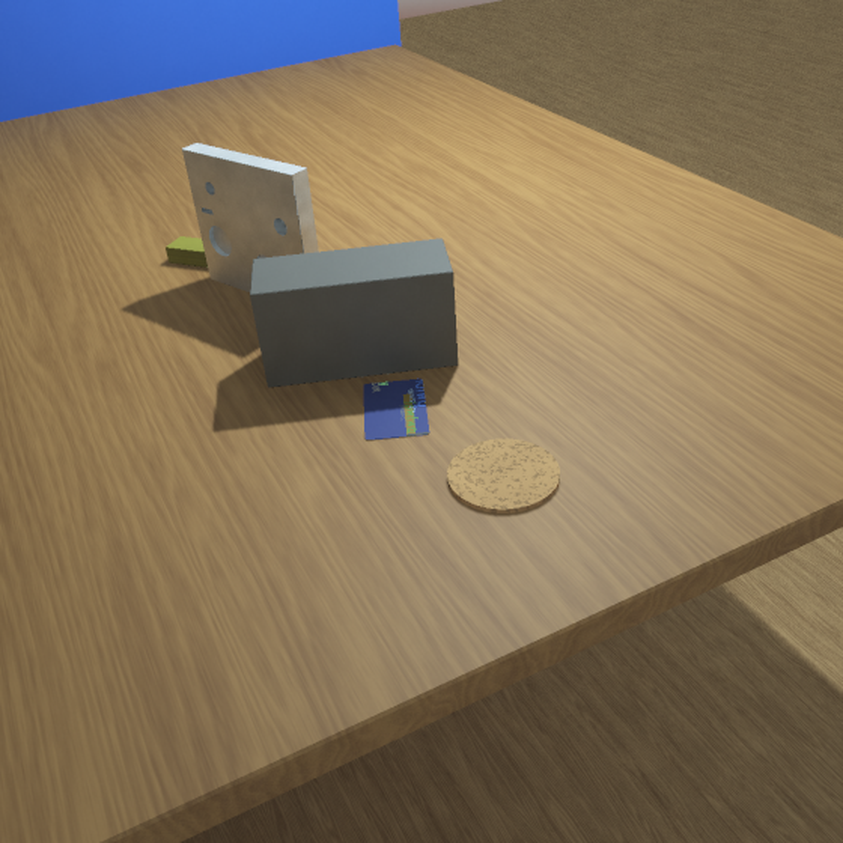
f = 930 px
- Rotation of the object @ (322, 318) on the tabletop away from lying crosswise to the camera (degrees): 6
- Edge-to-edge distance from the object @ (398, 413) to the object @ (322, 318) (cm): 1.3
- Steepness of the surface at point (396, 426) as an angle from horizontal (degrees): 0
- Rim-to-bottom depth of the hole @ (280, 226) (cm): 1.2
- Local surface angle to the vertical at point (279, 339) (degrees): 0
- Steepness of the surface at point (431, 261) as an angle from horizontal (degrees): 0
